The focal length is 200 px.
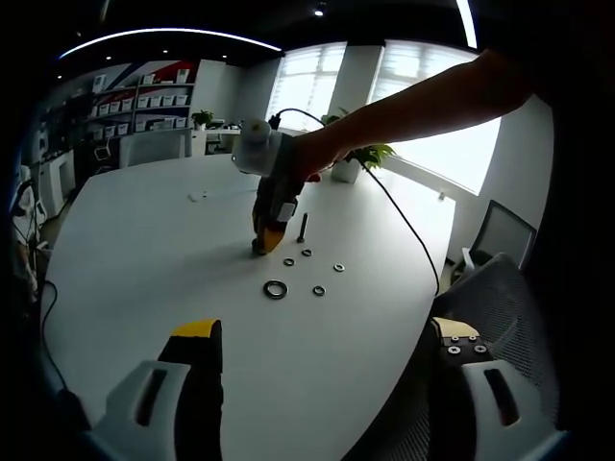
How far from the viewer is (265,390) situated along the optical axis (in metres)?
0.157

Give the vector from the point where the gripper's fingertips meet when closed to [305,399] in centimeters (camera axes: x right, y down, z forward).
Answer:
(-1.9, 11.2, 4.3)

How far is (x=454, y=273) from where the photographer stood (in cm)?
111.2

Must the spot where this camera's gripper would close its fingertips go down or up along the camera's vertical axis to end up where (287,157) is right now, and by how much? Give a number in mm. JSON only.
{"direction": "up", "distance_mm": 160}

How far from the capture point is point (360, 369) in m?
0.203

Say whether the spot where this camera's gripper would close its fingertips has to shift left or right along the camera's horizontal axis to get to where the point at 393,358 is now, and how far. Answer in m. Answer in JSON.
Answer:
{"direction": "right", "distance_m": 0.094}

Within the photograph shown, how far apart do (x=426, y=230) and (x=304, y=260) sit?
0.530 meters

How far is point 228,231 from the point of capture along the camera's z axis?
38.5 cm

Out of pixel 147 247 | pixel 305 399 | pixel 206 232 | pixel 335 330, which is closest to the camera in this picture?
pixel 305 399

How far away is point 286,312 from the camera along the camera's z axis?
0.258 m

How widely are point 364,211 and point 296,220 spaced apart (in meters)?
0.277

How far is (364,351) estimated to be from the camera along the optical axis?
22.8 cm

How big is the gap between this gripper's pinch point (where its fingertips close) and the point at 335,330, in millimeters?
152

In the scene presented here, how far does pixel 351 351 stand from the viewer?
0.735ft

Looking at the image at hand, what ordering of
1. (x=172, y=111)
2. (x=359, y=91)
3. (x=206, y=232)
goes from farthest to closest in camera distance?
(x=172, y=111) → (x=359, y=91) → (x=206, y=232)

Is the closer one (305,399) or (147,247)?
(305,399)

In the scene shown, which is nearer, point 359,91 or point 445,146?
point 445,146

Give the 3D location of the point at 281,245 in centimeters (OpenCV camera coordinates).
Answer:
(-7.6, 2.2, 39.4)

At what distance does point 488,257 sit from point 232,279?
51.52 inches

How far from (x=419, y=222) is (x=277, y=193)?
65.0 cm

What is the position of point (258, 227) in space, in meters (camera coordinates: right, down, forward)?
(-0.104, -0.012, 0.334)

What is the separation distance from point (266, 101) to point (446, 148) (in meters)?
3.799

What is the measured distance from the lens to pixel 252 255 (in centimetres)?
34.2

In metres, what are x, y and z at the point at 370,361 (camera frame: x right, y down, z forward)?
(0.063, 0.160, 0.215)

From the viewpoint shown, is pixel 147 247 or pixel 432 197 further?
pixel 432 197

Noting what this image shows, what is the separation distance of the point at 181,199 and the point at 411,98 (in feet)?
1.865

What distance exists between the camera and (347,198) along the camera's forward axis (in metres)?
0.767
